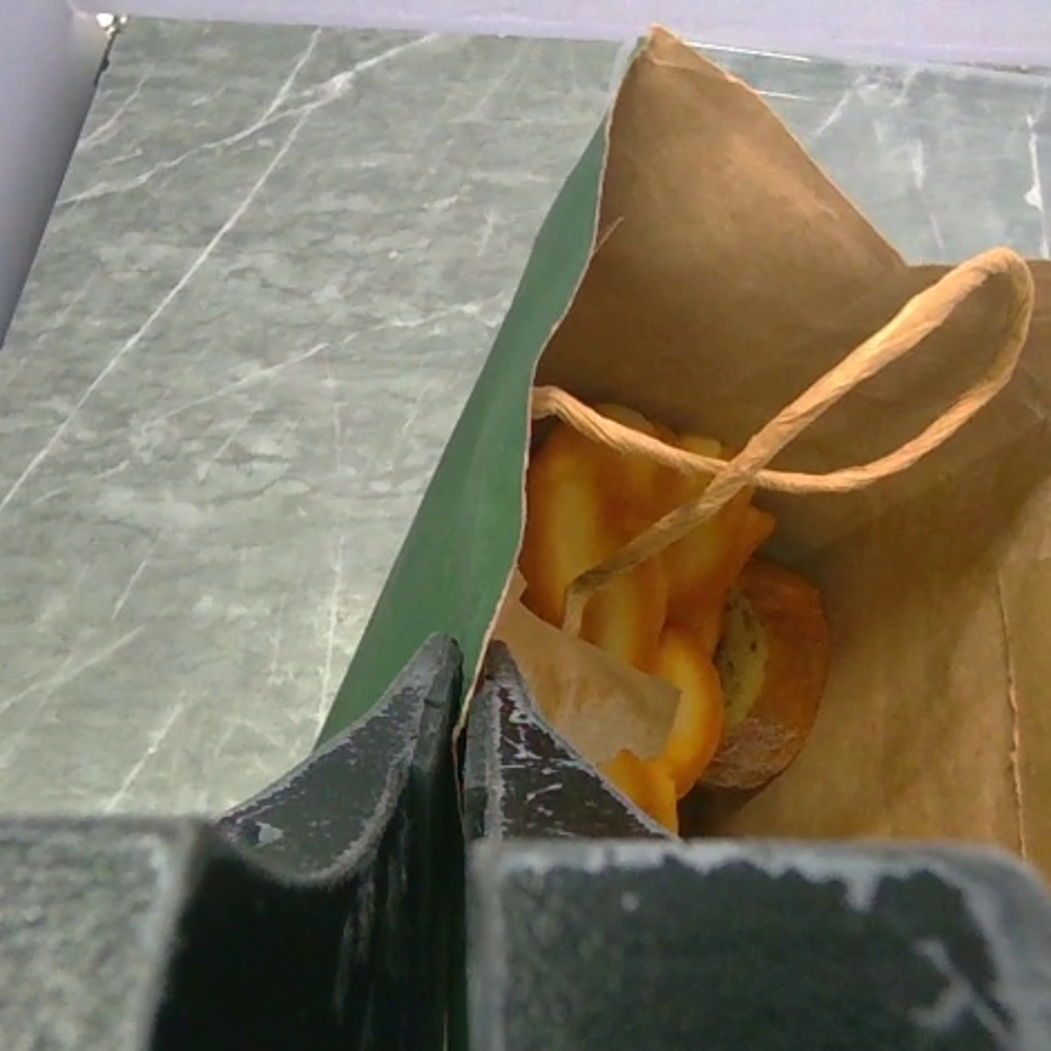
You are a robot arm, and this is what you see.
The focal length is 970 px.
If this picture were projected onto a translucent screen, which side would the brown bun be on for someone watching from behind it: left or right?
left
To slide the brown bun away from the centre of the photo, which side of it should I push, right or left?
left
